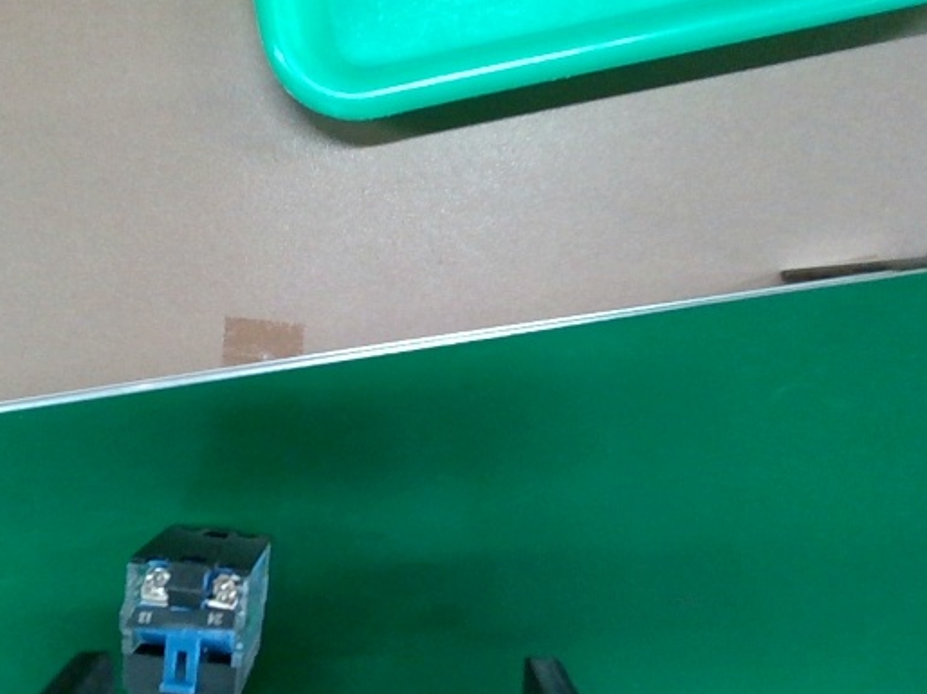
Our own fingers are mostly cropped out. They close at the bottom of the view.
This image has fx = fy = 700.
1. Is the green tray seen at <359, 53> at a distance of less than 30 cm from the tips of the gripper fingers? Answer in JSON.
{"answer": true}
